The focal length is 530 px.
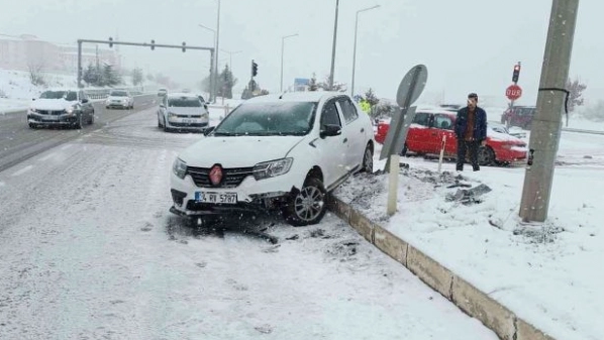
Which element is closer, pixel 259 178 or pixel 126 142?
pixel 259 178

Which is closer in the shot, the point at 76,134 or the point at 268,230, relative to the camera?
the point at 268,230

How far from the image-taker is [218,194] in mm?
6113

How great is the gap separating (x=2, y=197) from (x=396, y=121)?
18.7 feet

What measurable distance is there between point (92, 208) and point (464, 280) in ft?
16.8

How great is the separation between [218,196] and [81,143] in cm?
1025

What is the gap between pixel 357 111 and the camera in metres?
9.33

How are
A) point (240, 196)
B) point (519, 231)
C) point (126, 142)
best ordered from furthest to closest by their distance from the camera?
point (126, 142)
point (240, 196)
point (519, 231)

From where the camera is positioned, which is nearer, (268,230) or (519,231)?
(519,231)

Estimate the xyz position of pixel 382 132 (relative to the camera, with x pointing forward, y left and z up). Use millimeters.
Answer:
(16983, -2579, 1203)

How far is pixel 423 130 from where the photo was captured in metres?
15.2

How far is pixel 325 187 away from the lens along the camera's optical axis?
704cm

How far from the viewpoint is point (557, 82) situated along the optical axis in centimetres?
506

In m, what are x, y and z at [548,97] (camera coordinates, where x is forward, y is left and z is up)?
(5.10, -2.37, 0.70)

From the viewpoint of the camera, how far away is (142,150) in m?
13.8

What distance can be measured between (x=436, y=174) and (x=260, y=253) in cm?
365

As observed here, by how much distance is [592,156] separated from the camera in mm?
19440

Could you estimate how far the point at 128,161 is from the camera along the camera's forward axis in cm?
1166

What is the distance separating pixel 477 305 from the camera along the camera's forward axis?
160 inches

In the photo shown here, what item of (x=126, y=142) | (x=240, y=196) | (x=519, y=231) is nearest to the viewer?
(x=519, y=231)

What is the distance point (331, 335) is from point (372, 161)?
612cm

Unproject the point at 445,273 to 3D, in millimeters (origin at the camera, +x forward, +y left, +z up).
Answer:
(4516, -1223, -884)

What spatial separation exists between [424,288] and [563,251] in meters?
1.20
